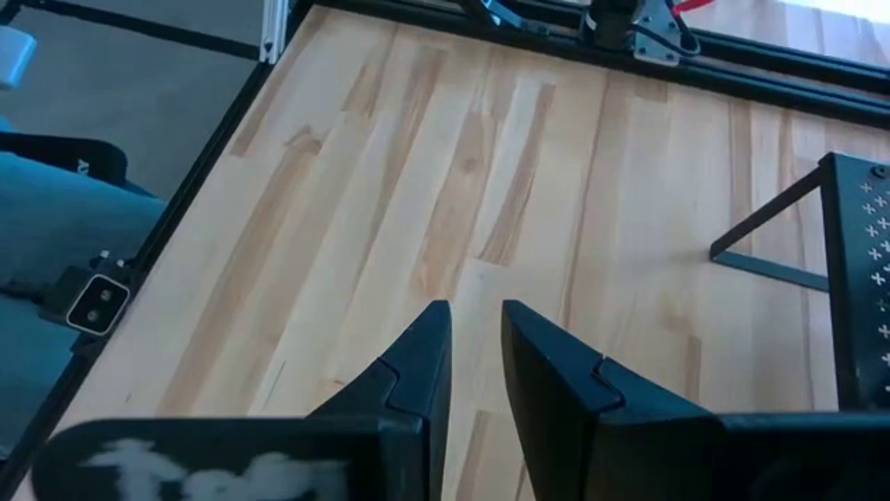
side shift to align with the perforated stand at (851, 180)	25 cm to the right.
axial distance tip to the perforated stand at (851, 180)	19 cm.
